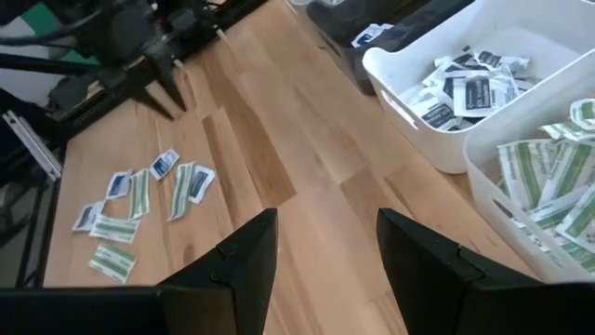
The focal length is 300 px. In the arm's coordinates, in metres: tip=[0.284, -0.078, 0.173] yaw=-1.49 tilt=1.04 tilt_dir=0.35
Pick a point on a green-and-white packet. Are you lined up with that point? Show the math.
Green-and-white packet: pixel (525, 156)
Spot straight below the gripper: (409, 309)
Gap right in the image ≈ 0.111 m
Gap up in the image ≈ 0.091 m
Image right, in the arm's axes = (cos(yaw), sin(yaw)) = (cos(-1.49), sin(-1.49)) = (0.081, -0.997)
Image up, in the arm's axes = (-sin(yaw), cos(yaw)) = (0.997, 0.081)
Move = gap right × image right + gap up × image up = 0.111 × (0.081, -0.997) + 0.091 × (0.997, 0.081) = (0.100, -0.103) m
New position = tip + move = (0.284, -0.078) + (0.100, -0.103) = (0.384, -0.181) m
Length of the move = √(0.100² + (-0.103)²) = 0.144 m
Lined up (within 0.02 m)? 0.144 ≥ 0.02, so no
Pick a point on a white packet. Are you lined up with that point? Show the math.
White packet: pixel (577, 111)
Spot straight below the gripper: (409, 309)
Gap right in the image ≈ 0.158 m
Gap up in the image ≈ 0.123 m
Image right, in the arm's axes = (cos(yaw), sin(yaw)) = (cos(-1.49), sin(-1.49)) = (0.081, -0.997)
Image up, in the arm's axes = (-sin(yaw), cos(yaw)) = (0.997, 0.081)
Move = gap right × image right + gap up × image up = 0.158 × (0.081, -0.997) + 0.123 × (0.997, 0.081) = (0.135, -0.148) m
New position = tip + move = (0.284, -0.078) + (0.135, -0.148) = (0.419, -0.226) m
Length of the move = √(0.135² + (-0.148)²) = 0.200 m
Lined up (within 0.02 m)? 0.200 ≥ 0.02, so no
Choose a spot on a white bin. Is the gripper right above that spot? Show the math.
White bin: pixel (537, 29)
Spot straight below the gripper: (409, 309)
Gap right in the image ≈ 0.185 m
Gap up in the image ≈ 0.254 m
Image right, in the arm's axes = (cos(yaw), sin(yaw)) = (cos(-1.49), sin(-1.49)) = (0.081, -0.997)
Image up, in the arm's axes = (-sin(yaw), cos(yaw)) = (0.997, 0.081)
Move = gap right × image right + gap up × image up = 0.185 × (0.081, -0.997) + 0.254 × (0.997, 0.081) = (0.268, -0.164) m
New position = tip + move = (0.284, -0.078) + (0.268, -0.164) = (0.552, -0.242) m
Length of the move = √(0.268² + (-0.164)²) = 0.314 m
Lined up (within 0.02 m)? 0.314 ≥ 0.02, so no
